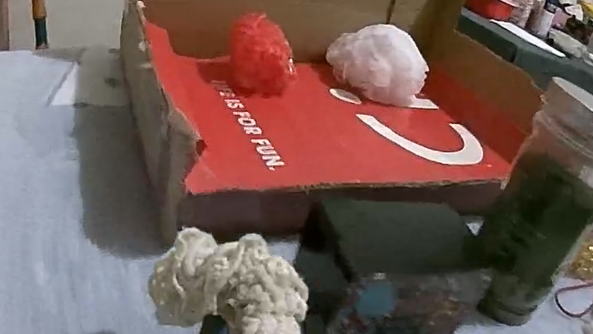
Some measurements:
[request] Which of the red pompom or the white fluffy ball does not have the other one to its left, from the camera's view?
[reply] the red pompom
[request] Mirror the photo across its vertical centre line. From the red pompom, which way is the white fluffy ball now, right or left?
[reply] left
